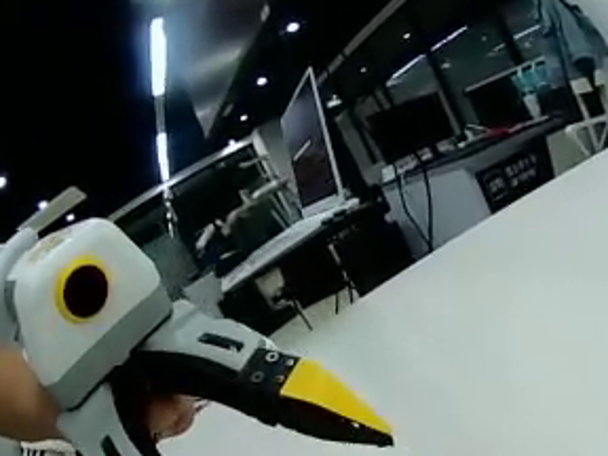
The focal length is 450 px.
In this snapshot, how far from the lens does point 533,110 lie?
2.223 m

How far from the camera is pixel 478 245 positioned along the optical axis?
574 mm

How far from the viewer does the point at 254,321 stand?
345.2cm

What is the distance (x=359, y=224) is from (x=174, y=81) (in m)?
3.431

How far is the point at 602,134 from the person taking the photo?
1873 mm

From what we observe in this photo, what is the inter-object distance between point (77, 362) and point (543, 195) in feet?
2.304

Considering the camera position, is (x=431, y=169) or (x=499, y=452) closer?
(x=499, y=452)

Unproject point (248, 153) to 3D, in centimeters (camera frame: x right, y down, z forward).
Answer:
(-67.7, -88.3, 520.8)

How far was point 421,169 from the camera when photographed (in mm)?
2216

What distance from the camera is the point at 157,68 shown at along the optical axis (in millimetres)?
3115

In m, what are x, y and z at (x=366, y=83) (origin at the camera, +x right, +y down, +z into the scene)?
(0.582, -1.560, 4.617)

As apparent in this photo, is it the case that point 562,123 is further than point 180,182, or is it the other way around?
point 180,182

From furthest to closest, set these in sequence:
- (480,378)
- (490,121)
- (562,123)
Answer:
(490,121) → (562,123) → (480,378)

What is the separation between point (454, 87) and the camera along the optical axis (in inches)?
147.64

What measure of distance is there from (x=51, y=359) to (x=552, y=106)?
2.481 meters

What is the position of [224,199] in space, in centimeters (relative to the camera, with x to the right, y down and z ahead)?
(-73.0, -27.6, 407.6)

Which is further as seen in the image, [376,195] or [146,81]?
[146,81]

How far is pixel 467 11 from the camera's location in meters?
3.309

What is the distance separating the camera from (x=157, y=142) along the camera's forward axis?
461.4 centimetres

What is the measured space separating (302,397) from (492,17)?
12.359ft

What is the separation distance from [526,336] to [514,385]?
0.060 meters

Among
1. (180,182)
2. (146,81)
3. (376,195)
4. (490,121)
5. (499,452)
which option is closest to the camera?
(499,452)

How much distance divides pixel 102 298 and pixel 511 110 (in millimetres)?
3010
